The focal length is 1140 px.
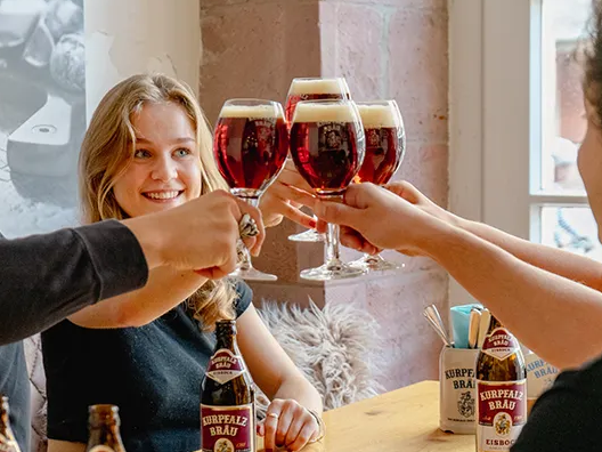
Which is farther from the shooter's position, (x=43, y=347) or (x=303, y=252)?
(x=303, y=252)

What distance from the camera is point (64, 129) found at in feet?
9.29

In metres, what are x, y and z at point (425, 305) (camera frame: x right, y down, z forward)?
(0.38, 0.24, 3.42)

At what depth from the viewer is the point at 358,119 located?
150 cm

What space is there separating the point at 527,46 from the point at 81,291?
2366 mm

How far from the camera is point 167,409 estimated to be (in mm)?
2241

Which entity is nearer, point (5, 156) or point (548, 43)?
point (5, 156)

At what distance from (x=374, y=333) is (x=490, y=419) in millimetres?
1272

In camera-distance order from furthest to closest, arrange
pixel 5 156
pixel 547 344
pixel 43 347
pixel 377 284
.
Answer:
1. pixel 377 284
2. pixel 5 156
3. pixel 43 347
4. pixel 547 344

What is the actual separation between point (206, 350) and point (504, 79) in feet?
4.77

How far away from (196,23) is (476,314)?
1580 mm

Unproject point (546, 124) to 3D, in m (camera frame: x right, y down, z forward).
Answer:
(0.73, -0.30, 3.37)

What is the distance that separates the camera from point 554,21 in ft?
10.9

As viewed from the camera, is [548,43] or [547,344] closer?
[547,344]

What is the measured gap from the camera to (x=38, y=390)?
96.5 inches

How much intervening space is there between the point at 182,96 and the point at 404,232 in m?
0.98

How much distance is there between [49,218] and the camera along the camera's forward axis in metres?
2.81

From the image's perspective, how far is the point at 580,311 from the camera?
5.16 ft

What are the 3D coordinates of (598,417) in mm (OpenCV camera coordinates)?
(252, 162, 960)

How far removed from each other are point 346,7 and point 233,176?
68.6 inches

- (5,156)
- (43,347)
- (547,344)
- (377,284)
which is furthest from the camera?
(377,284)

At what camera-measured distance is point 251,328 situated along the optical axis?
2.44 m

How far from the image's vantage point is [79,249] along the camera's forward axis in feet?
4.07
